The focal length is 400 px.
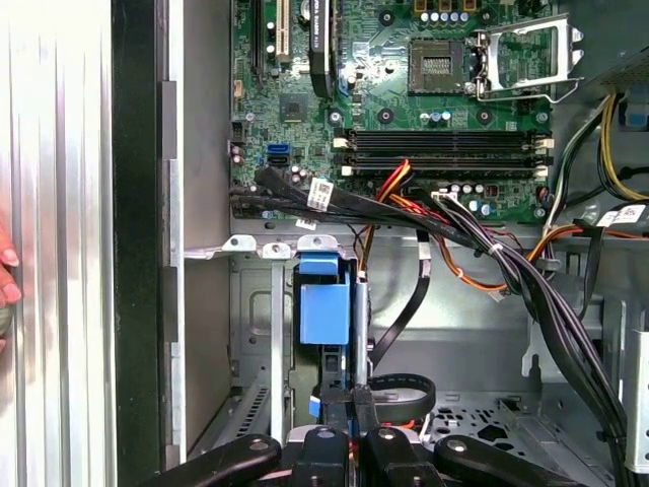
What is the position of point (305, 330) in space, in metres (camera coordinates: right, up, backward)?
(-0.007, -0.036, -0.175)

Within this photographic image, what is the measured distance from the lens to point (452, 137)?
11.81 inches

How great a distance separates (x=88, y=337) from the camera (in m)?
0.343

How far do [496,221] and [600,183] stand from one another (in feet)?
0.285

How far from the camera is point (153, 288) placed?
16.1 centimetres

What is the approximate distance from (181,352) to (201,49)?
0.188 m

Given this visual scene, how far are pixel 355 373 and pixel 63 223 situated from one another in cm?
29.2

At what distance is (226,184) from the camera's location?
0.309 m

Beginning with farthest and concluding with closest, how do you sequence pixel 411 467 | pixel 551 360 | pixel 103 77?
pixel 103 77 > pixel 551 360 > pixel 411 467

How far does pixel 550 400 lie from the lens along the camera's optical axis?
30.6 cm

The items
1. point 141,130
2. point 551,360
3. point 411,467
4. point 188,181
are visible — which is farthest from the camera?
point 551,360

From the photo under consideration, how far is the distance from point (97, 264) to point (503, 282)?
33.7 centimetres

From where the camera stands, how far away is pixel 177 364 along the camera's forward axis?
0.168m

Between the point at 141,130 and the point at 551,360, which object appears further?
the point at 551,360

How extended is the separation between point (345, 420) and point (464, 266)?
22.8 cm

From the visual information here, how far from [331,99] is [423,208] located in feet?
0.377

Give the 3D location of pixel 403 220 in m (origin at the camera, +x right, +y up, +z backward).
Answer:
(0.050, 0.017, -0.249)

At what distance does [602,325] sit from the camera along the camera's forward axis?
0.928ft

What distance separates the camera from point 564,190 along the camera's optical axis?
30.0cm

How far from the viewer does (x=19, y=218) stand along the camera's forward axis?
34.1 cm

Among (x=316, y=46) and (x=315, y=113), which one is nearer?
(x=316, y=46)

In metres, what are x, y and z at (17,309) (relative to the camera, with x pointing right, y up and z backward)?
(-0.264, -0.054, -0.344)

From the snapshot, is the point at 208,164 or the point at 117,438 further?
the point at 208,164
